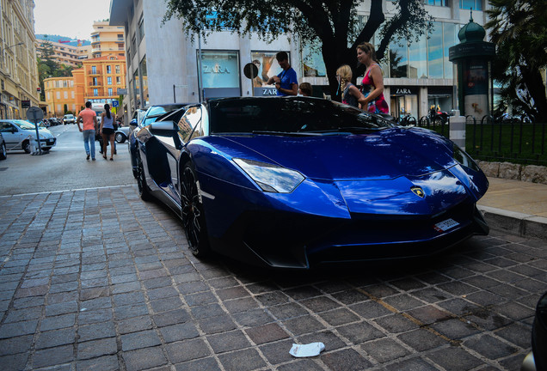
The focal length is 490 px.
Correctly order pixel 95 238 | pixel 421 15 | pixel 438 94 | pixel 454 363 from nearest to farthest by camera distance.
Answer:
pixel 454 363 → pixel 95 238 → pixel 421 15 → pixel 438 94

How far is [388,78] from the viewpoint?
34844 mm

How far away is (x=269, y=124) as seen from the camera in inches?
157

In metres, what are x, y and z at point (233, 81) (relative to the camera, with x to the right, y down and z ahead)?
(-2.52, -6.58, 31.12)

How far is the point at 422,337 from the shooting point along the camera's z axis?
233cm

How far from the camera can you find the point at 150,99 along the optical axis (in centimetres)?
3036

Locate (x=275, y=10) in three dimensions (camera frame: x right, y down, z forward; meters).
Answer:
(0.06, -4.75, 13.43)

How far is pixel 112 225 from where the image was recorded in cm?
527

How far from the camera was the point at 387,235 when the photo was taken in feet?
9.34

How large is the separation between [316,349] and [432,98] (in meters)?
37.7

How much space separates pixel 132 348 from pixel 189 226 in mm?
1647

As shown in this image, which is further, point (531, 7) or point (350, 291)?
point (531, 7)

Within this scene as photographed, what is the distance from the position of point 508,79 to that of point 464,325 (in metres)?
19.8

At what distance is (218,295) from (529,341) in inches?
66.3

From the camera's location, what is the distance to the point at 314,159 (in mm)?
3191

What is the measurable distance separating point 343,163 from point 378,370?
4.72 ft

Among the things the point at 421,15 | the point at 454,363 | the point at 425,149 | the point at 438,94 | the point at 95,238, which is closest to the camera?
the point at 454,363

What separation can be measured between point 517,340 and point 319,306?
1.00 meters

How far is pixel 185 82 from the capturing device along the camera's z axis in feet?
99.9

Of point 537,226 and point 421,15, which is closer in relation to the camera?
point 537,226

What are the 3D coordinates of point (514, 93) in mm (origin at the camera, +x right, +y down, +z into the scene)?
(9648, -3698, 19781)

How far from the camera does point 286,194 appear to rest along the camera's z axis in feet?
9.39
